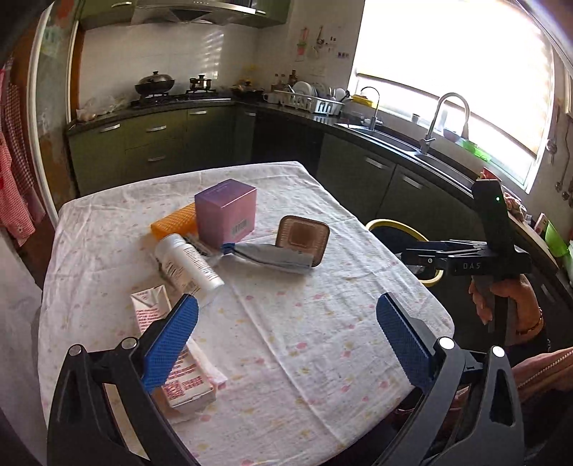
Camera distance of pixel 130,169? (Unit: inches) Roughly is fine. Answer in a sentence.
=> From the look of it, pixel 130,169 is 46 in from the camera.
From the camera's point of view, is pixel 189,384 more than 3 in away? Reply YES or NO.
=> YES
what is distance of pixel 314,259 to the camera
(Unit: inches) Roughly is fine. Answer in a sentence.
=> Looking through the camera, pixel 314,259 is about 12 in away.
